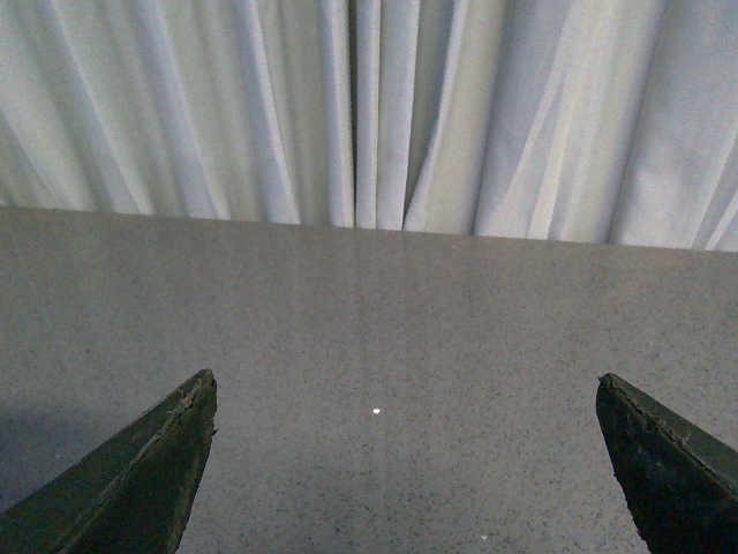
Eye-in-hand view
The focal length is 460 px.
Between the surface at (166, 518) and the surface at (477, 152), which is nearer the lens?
The surface at (166, 518)
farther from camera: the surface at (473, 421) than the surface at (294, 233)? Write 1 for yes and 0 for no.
0
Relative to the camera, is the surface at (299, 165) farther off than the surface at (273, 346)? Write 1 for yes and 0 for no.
1
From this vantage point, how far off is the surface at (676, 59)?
49.1 centimeters
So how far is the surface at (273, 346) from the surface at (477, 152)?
37.1 centimeters
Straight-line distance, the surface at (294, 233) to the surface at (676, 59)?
51.8 centimeters
